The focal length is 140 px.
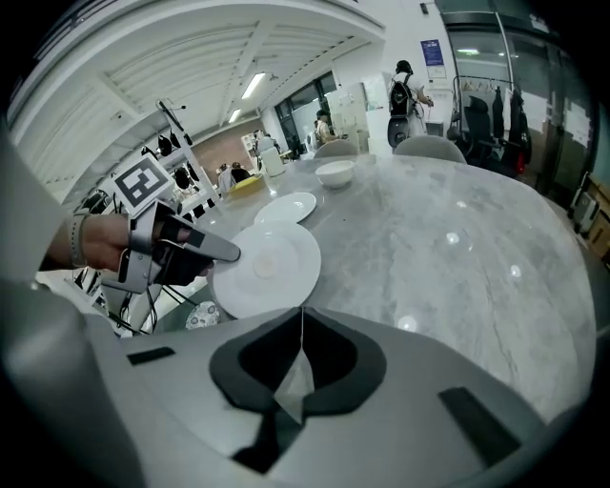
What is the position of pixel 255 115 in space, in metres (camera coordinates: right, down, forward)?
(-1.837, -4.682, 4.355)

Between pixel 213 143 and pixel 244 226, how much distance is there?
5915mm

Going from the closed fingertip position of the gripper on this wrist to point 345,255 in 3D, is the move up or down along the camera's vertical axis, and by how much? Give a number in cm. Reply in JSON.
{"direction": "up", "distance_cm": 2.8}

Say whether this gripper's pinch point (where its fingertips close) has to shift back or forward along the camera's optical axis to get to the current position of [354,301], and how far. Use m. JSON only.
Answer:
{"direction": "forward", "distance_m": 0.038}

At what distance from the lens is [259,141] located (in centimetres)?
58.1

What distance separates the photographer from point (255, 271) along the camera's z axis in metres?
0.193

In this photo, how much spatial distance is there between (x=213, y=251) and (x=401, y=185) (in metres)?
0.391

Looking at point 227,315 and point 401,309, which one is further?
point 227,315

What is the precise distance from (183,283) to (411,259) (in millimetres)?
316

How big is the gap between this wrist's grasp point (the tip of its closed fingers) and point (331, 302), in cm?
6.3

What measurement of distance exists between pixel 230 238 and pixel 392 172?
467 mm

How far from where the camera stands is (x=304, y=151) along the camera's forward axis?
181.08 inches

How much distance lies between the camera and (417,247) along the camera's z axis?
16.4 centimetres

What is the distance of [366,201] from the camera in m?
0.277

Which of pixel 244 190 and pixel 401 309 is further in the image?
pixel 244 190

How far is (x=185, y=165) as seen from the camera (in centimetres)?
127.4

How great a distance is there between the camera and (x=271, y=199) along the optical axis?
443mm

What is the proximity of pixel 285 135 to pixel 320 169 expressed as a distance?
17.879 feet

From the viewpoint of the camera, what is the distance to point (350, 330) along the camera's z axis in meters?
0.069

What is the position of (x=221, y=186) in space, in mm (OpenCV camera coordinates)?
(-749, -473, 1163)

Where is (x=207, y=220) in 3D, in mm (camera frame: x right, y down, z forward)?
(-394, -72, 520)

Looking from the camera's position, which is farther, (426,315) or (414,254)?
(414,254)

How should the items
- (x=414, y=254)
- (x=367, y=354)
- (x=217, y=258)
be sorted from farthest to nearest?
(x=217, y=258) > (x=414, y=254) > (x=367, y=354)

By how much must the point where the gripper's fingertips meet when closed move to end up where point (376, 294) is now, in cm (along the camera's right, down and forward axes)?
(8.6, 0.8, 3.6)

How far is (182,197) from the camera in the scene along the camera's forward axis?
1.360 m

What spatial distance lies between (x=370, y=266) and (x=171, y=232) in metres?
0.258

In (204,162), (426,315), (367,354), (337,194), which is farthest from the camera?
(204,162)
